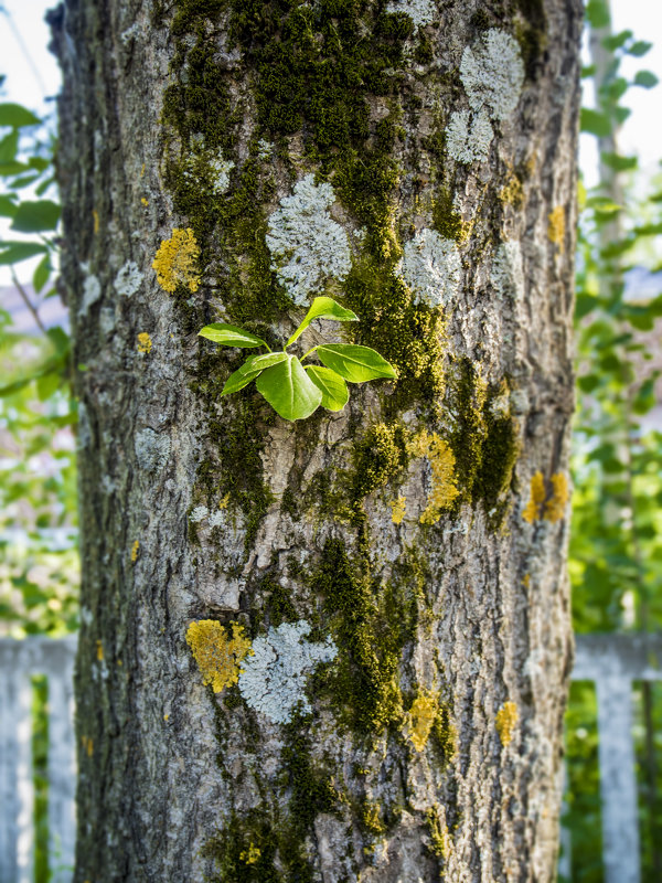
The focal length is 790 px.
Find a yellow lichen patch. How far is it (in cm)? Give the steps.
Pixel: (439, 474)
Edges: (431, 433), (438, 520)
Size in pixels = √((438 − 431)² + (520 − 433)²) = 87 px
Real size ≈ 4.6 cm
Distance from the camera = focal length × real size / size in pixels = 790 × 4.6 / 87 = 41.8 cm
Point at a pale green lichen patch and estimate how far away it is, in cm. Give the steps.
Pixel: (486, 94)
Edges: (463, 162), (505, 32)
Size in pixels = √((505 − 463)² + (162 − 32)²) = 137 px
Real size ≈ 7.3 cm
Distance from the camera = focal length × real size / size in pixels = 790 × 7.3 / 137 = 42.1 cm
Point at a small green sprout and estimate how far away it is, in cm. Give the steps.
Pixel: (291, 372)
Edges: (199, 332), (393, 368)
Size in pixels = √((393 − 199)² + (368 − 332)²) = 197 px
Real size ≈ 9.2 cm
Distance from the camera = focal length × real size / size in pixels = 790 × 9.2 / 197 = 36.9 cm
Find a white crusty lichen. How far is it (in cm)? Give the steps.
Pixel: (307, 241)
Edges: (305, 305), (307, 174)
Size in pixels = √((307 − 305)² + (305 − 174)²) = 131 px
Real size ≈ 6.6 cm
Distance from the camera = focal length × real size / size in pixels = 790 × 6.6 / 131 = 39.8 cm
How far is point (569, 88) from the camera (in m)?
0.478
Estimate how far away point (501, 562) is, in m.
0.440
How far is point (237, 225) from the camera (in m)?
0.400
